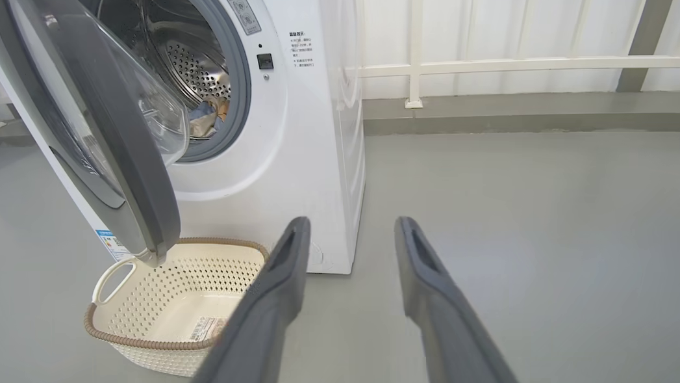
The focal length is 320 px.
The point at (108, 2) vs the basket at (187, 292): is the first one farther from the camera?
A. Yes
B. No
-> B.
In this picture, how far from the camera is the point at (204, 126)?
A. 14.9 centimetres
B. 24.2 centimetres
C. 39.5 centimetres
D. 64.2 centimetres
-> D.
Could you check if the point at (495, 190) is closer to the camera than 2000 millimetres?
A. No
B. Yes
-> B.
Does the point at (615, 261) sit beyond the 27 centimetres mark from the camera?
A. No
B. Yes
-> B.
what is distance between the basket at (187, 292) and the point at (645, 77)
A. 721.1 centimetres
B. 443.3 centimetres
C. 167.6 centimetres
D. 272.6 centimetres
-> C.
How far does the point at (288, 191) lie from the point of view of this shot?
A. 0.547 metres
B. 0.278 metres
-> A.
